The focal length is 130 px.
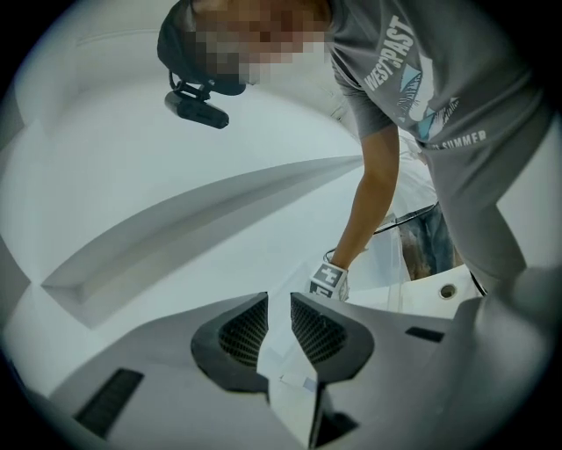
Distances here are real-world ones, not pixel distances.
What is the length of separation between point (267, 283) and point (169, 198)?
42.5 cm

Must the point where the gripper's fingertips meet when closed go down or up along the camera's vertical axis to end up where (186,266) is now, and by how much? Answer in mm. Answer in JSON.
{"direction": "down", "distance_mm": 82}

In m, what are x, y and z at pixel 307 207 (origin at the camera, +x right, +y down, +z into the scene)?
(0.157, -0.102, 0.783)

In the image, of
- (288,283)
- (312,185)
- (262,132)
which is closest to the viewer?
(288,283)

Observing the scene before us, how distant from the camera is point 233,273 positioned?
16.95 inches

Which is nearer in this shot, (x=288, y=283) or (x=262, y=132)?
(x=288, y=283)

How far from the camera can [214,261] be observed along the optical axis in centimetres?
41.6

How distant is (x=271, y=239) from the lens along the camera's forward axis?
0.566 metres

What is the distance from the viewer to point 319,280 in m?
0.263

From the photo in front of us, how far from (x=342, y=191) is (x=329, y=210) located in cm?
41.6

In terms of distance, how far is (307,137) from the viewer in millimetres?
940

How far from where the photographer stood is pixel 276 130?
2.349ft

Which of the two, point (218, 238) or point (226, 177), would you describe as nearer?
point (226, 177)

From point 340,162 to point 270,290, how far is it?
1600 mm

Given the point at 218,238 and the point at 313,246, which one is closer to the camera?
the point at 218,238

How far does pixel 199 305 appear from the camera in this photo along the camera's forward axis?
0.337 m

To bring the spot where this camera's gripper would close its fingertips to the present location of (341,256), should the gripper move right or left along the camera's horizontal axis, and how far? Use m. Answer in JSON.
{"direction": "right", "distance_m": 0.141}

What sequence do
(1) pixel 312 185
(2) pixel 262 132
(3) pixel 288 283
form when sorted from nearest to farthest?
(3) pixel 288 283 → (2) pixel 262 132 → (1) pixel 312 185

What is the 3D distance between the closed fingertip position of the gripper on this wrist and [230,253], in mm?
397

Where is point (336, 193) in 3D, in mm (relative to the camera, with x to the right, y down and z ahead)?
(472, -266, 1073)

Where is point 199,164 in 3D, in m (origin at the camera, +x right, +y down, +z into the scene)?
(-0.260, -0.191, 0.361)

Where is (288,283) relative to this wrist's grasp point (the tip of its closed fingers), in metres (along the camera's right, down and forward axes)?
(0.020, 0.187, 0.406)

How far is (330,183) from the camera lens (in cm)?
109.9

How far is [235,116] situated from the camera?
0.578m

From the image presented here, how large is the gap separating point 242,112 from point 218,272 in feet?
2.814

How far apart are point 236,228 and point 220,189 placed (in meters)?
0.160

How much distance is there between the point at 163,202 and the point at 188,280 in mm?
246
